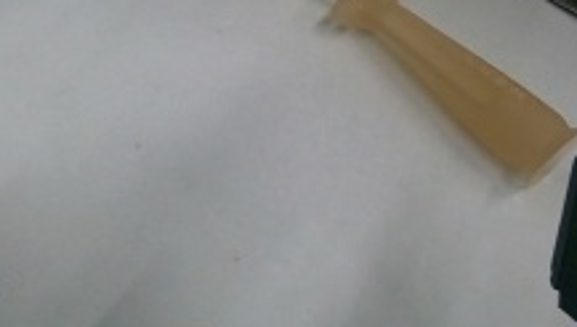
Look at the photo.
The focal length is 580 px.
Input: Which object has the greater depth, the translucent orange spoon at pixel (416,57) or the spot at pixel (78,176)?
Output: The farther one is the translucent orange spoon at pixel (416,57).
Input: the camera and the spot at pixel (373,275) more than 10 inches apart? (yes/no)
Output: no
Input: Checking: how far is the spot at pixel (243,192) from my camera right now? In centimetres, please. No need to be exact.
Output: 15 centimetres, roughly.
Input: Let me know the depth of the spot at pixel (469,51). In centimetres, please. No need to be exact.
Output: 18 centimetres.
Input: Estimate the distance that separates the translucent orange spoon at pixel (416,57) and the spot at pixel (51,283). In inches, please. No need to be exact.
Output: Looks like 5 inches.
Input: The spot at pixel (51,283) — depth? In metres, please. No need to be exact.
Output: 0.12 metres from the camera.
